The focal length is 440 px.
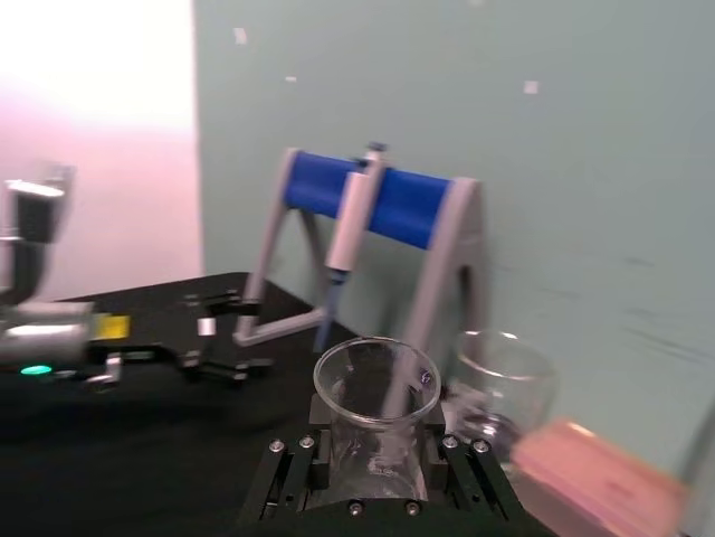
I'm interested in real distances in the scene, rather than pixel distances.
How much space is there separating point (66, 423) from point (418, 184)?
428mm

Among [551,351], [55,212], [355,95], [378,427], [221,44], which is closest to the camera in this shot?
[378,427]

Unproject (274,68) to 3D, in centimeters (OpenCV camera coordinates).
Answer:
(-13.9, -34.5, 75.6)

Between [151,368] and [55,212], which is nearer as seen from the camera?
[55,212]

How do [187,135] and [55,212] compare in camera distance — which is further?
[187,135]

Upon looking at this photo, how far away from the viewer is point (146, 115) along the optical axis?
959 millimetres

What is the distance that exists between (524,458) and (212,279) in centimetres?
65.1

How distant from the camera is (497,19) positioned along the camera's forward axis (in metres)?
0.439

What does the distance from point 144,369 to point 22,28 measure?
701mm

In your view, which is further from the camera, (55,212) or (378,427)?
(55,212)

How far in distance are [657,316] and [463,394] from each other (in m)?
0.179

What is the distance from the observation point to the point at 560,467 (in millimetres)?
371

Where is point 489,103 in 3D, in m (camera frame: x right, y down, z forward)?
(0.142, -0.174, 0.460)

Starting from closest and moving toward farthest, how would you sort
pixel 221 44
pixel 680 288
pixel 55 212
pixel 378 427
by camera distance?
pixel 378 427 < pixel 55 212 < pixel 680 288 < pixel 221 44

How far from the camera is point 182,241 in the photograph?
109.8cm

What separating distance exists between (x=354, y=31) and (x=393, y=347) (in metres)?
0.552

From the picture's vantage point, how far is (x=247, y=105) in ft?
2.775

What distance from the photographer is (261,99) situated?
2.623ft

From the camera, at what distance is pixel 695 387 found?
0.359 meters

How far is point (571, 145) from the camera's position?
404 mm

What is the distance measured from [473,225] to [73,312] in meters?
0.349

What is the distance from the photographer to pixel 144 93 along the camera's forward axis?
0.942 m

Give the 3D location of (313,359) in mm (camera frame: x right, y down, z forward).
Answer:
(-57, 124, 600)
